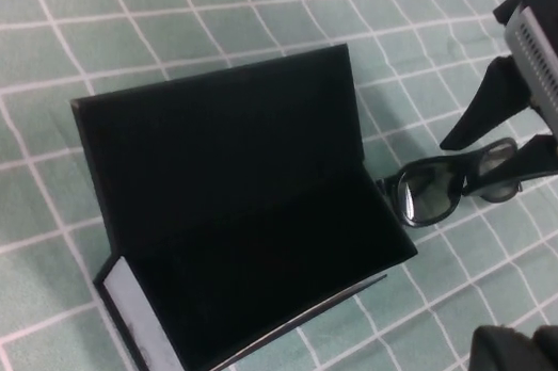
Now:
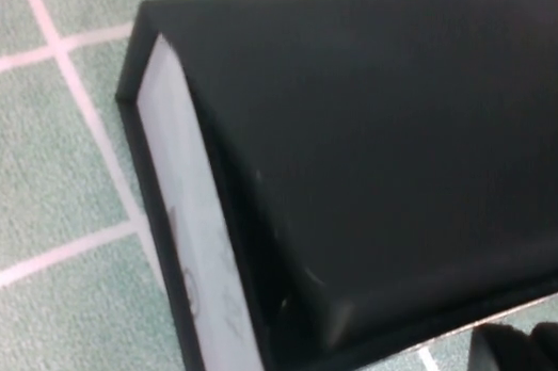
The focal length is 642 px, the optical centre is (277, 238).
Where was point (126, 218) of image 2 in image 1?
[93, 300]
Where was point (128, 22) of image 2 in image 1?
[93, 217]
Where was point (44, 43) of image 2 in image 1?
[57, 227]
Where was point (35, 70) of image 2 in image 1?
[54, 239]
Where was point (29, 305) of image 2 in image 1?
[53, 336]
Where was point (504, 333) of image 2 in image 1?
on the gripper
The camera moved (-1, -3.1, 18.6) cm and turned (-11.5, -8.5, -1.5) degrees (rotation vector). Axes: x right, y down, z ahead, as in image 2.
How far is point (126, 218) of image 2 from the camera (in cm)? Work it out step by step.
Match in image 1: (93, 300)
Lens distortion: small
Without the rotation = (93, 300) rotated by (11.5, 8.5, 1.5) degrees = (193, 167)
Parallax in x = 193 - 126 = 67 px
Pixels from centre = 193 - 277 = -84 px
Depth = (focal length * move right - pixels from centre * move ahead) / parallax = (642 * (-1) - (-84) * 18.6) / 67 = (-642 - (-1562.4)) / 67 = 920.4 / 67 = 13.7 cm
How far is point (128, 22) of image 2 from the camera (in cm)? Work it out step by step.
Match in image 1: (93, 217)
Lens distortion: small
Without the rotation = (93, 217) rotated by (11.5, 8.5, 1.5) degrees = (192, 84)
Parallax in x = 192 - 128 = 64 px
Pixels from centre = 192 - 277 = -85 px
Depth = (focal length * move right - pixels from centre * move ahead) / parallax = (642 * (-1) - (-85) * 18.6) / 64 = (-642 - (-1581)) / 64 = 939 / 64 = 14.7 cm
